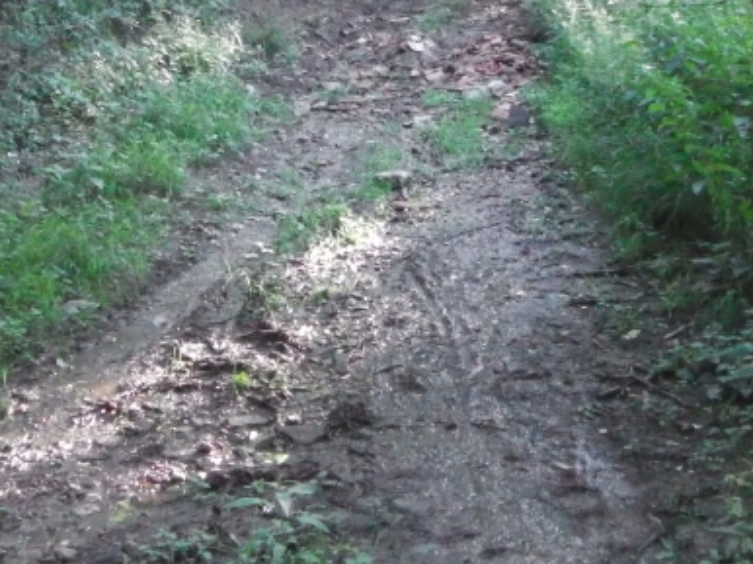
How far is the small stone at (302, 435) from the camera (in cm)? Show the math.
Endpoints: (282, 435), (327, 431)
True size ≈ 20.7 cm
Apparent size = √((327 − 282)² + (435 − 431)²) = 45 px
Focal length ≈ 1090 px
Distance from the camera = focal length × true size ÷ apparent size = 1090 × 20.7 ÷ 45 = 501.4 cm
